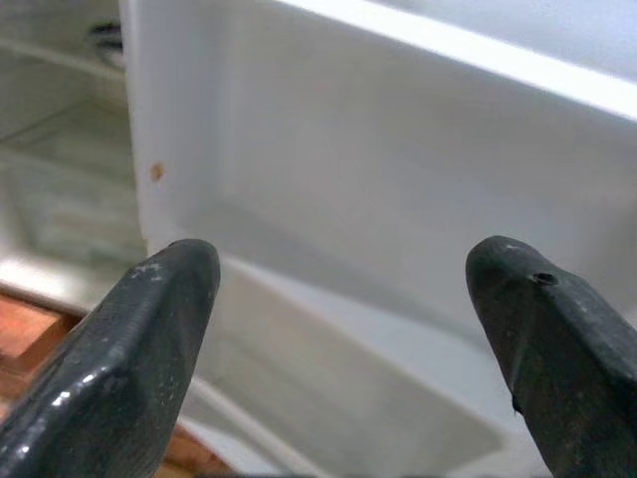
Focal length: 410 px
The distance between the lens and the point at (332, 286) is 359 millimetres.
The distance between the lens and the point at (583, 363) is 61 millimetres.
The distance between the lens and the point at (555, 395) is 69 millimetres.
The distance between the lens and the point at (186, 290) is 78 millimetres.
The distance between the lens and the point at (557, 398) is 68 millimetres.
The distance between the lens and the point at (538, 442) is 74 millimetres.
